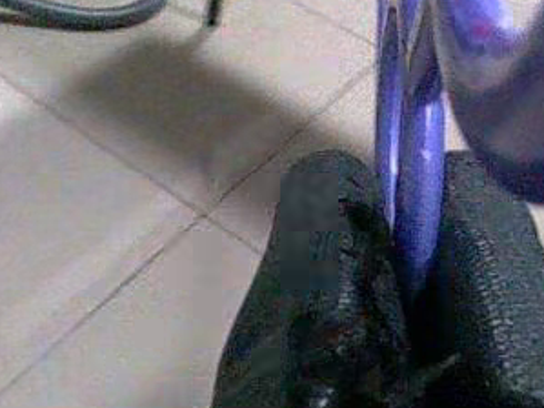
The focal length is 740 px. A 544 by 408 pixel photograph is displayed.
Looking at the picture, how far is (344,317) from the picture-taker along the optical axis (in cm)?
6.0

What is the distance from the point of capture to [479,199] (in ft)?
0.24

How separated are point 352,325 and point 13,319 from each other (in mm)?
958

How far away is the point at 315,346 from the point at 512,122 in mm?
24

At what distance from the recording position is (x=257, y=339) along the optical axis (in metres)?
0.06

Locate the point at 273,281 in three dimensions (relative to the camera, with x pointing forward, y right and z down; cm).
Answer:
(6.8, 0.0, 0.7)

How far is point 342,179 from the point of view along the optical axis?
0.08m

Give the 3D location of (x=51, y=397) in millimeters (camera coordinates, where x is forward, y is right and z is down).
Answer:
(900, -255, 222)

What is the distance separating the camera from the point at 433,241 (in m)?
0.07

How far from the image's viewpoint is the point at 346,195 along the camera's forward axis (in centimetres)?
7.3

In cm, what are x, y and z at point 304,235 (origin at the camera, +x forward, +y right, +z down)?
(7.0, 0.3, 0.3)

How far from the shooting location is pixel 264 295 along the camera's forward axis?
0.07 meters

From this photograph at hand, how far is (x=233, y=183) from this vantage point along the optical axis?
112.6 cm

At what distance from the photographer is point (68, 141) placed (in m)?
1.14
